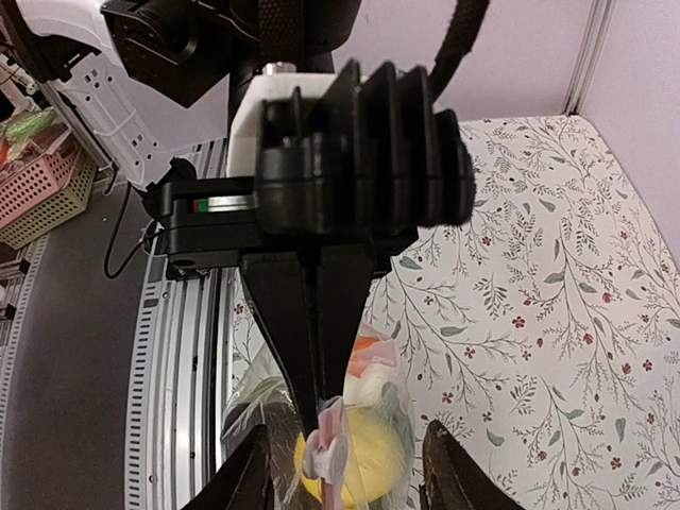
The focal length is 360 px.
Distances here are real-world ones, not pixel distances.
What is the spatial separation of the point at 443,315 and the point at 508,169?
0.944 feet

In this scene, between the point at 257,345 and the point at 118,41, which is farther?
the point at 257,345

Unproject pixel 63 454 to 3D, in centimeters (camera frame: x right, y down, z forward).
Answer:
(-43.7, 31.6, 39.0)

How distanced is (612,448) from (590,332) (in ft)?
0.526

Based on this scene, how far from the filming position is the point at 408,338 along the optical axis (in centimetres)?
43.8

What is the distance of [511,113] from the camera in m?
0.677

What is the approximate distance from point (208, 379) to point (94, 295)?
0.954 ft

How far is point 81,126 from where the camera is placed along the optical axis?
1.880 feet

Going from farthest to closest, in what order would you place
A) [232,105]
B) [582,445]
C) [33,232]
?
[33,232]
[582,445]
[232,105]

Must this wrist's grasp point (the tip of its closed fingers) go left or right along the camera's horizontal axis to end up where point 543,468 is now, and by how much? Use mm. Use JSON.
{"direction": "right", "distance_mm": 235}

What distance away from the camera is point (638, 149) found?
1.555 ft

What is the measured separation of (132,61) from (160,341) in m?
0.418

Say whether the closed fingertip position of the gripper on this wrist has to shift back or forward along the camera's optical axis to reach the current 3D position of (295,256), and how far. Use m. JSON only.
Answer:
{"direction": "forward", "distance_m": 0.024}

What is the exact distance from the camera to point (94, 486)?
1.197 ft

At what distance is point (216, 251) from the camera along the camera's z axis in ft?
0.366

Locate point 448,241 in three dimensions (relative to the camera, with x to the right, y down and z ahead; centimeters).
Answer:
(15.2, -1.6, 50.0)

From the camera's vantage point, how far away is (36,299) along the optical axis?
0.552m

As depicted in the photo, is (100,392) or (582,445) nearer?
(582,445)

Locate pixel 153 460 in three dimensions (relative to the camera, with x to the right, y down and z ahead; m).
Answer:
(-0.251, 0.277, 0.385)

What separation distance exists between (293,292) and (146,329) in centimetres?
47.8

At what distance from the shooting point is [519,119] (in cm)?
61.9

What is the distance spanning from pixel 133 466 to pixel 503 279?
0.572 meters

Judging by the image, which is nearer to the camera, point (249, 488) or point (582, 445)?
point (249, 488)

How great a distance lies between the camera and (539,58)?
561 mm

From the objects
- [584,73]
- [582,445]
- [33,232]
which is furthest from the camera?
[33,232]

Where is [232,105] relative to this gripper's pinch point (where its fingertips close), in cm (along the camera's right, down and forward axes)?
(-5.4, -12.3, 6.6)

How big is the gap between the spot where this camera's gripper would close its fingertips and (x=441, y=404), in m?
0.342
